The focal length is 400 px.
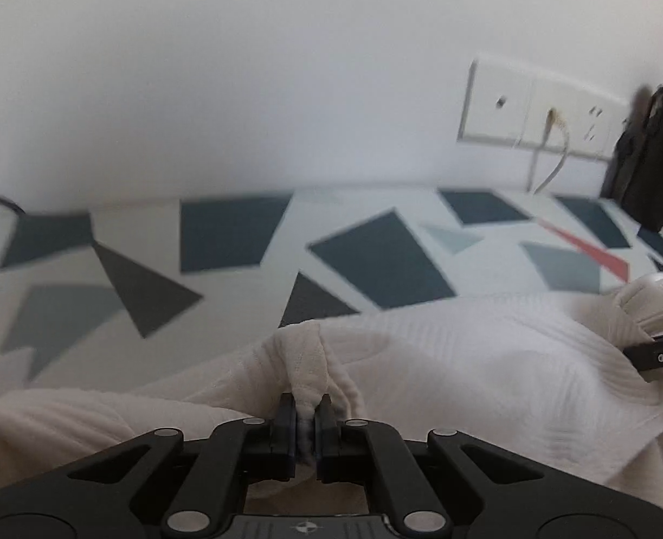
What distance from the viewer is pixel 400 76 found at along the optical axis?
14.45 inches

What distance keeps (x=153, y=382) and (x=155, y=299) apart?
0.288ft

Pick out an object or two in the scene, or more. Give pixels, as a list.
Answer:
- cream ribbed garment (466, 361)
- black bag (656, 150)

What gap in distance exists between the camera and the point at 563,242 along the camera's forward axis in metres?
0.396

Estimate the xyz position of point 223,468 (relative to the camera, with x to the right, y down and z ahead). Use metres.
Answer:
(-0.022, 0.040, 0.073)

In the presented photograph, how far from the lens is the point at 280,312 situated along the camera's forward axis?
273 mm

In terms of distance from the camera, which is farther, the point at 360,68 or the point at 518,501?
the point at 360,68

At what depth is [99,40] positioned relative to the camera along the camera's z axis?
270 millimetres

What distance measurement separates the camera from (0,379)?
0.657ft

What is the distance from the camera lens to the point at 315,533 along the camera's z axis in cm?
5.4

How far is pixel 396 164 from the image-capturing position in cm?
42.7

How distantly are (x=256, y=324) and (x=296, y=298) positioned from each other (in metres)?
0.037

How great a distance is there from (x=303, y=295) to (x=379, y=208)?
0.149m

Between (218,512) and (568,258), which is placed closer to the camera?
(218,512)

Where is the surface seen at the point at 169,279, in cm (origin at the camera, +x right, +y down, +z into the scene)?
(-12.2, 0.6, 29.0)

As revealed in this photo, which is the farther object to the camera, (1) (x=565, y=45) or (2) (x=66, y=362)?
(1) (x=565, y=45)

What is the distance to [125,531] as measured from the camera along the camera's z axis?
4.9 cm

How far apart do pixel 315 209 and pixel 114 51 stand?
24.4cm
